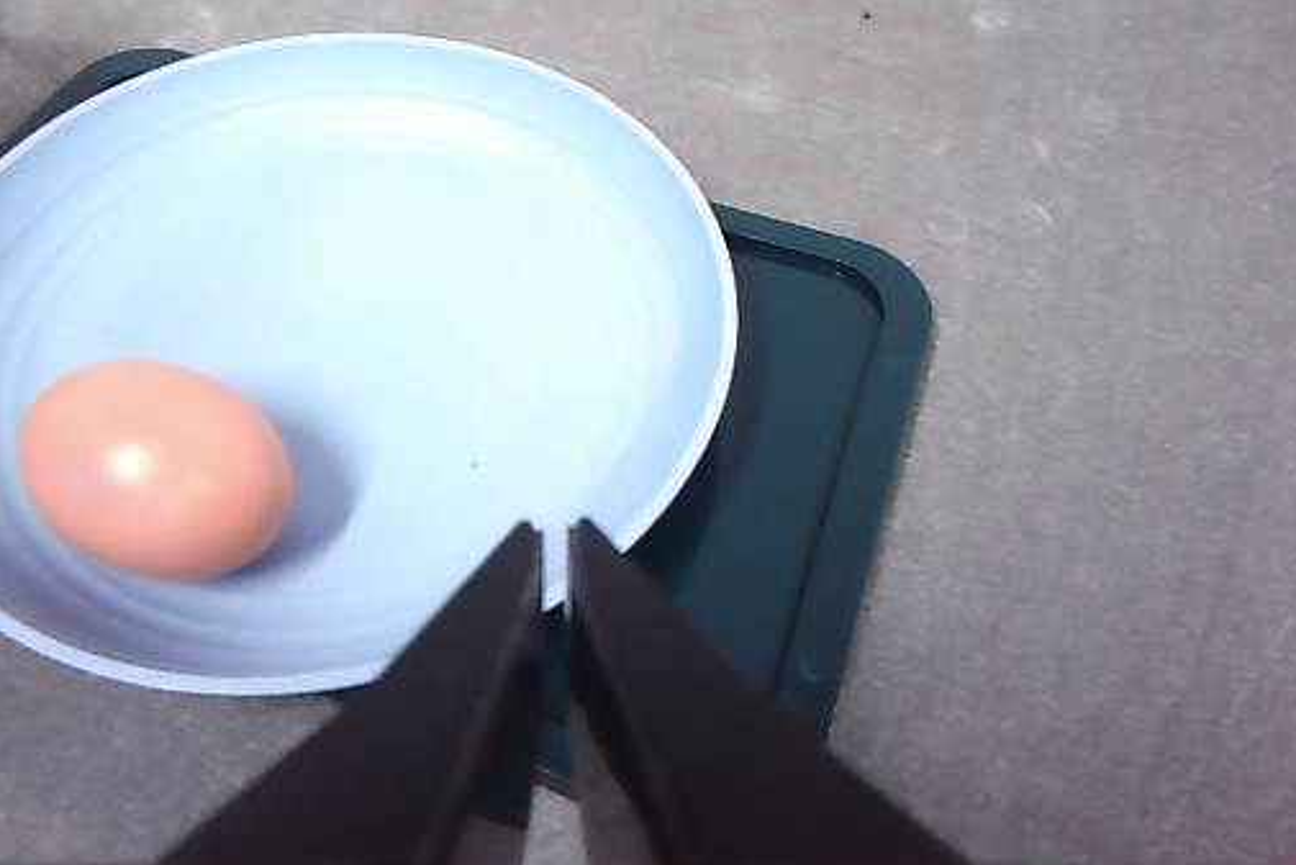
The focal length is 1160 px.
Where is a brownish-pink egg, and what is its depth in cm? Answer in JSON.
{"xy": [155, 471], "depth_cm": 22.7}
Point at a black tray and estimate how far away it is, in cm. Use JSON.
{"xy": [766, 542], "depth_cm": 26.3}
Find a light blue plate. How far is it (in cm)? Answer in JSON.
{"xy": [463, 278], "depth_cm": 31.0}
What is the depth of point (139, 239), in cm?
31.4
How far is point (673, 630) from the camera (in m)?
0.097
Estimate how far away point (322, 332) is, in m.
0.299
